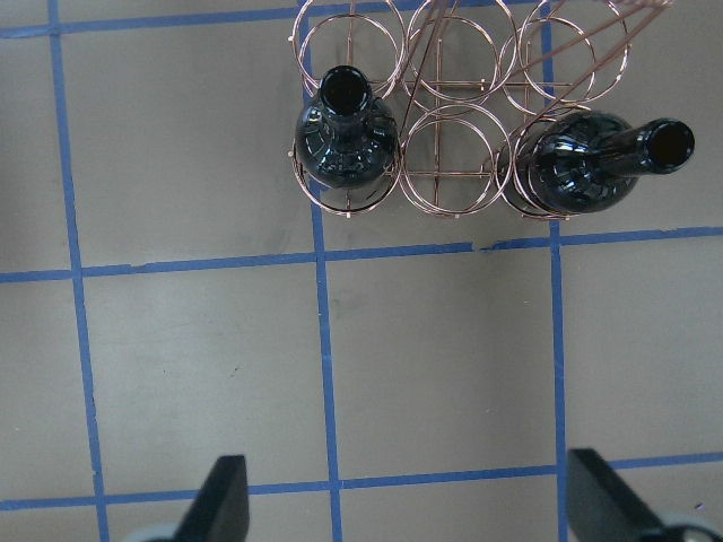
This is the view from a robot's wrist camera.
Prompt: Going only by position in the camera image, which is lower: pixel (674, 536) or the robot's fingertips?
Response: Pixel (674, 536).

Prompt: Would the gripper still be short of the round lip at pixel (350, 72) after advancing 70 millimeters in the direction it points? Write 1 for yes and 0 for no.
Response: 1

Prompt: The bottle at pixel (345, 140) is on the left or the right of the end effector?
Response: Left.

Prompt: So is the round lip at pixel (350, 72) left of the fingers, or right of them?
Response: Left.

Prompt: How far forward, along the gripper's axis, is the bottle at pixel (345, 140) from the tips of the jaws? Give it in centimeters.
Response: 17.6 centimeters.

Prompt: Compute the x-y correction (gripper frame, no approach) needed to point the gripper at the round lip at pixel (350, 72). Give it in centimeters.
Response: 1.9 centimeters left, then 14.9 centimeters up.

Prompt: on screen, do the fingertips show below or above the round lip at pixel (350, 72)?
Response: Below.

